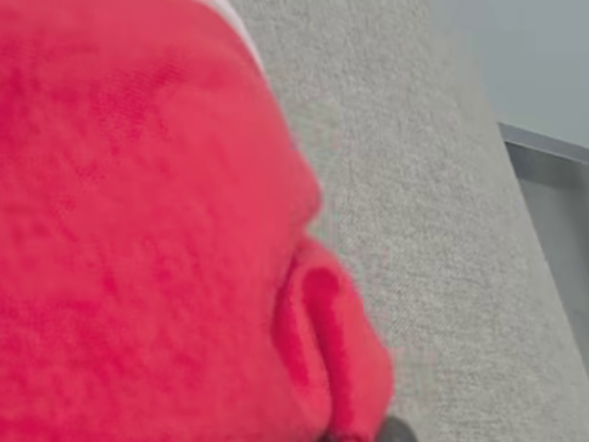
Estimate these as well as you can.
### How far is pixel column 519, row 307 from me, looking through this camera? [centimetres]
19.4 centimetres

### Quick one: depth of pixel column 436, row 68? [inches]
9.8 inches

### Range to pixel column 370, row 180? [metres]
0.194 metres

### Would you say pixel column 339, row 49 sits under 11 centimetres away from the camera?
nope

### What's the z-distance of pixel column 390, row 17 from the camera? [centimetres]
25.2 centimetres

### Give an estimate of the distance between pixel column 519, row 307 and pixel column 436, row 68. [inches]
3.5 inches

